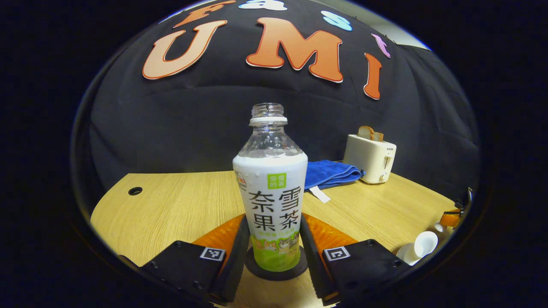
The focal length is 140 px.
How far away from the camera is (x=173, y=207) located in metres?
0.24

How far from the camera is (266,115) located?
0.10m

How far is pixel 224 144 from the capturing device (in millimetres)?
449

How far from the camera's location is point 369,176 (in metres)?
0.40

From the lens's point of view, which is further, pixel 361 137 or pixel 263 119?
pixel 361 137

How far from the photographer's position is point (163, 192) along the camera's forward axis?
0.29 m

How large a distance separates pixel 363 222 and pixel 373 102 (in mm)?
677

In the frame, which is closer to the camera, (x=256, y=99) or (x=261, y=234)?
(x=261, y=234)

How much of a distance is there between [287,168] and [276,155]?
0.47 inches

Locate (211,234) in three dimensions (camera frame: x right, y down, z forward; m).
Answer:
(-0.051, 0.071, 0.087)

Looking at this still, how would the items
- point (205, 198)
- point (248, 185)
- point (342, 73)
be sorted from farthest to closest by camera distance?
point (342, 73) > point (205, 198) > point (248, 185)

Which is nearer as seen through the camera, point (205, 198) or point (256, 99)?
point (205, 198)

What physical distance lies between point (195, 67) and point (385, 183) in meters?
0.84

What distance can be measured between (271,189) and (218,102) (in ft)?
1.35

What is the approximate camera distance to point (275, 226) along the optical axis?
0.314 feet

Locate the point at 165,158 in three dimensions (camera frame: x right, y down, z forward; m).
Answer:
(-0.410, 0.004, 0.394)

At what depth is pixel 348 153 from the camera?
536 mm

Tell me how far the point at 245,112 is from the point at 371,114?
640 millimetres

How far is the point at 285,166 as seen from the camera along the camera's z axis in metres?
0.09

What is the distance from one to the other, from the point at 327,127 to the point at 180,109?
1.840 ft

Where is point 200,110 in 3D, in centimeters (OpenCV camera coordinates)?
(-24.2, -17.5, 37.5)

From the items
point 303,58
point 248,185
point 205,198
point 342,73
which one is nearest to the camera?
point 248,185

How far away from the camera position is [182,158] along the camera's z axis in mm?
419
